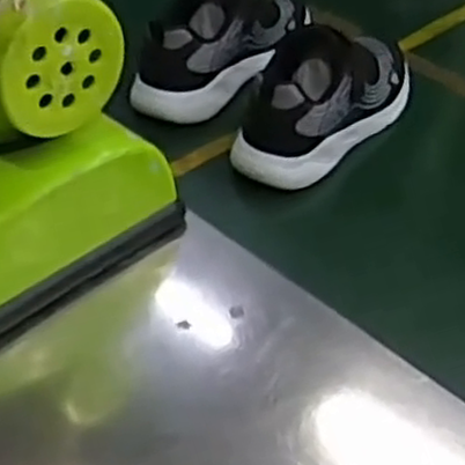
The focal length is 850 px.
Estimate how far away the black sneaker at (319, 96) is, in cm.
81.2
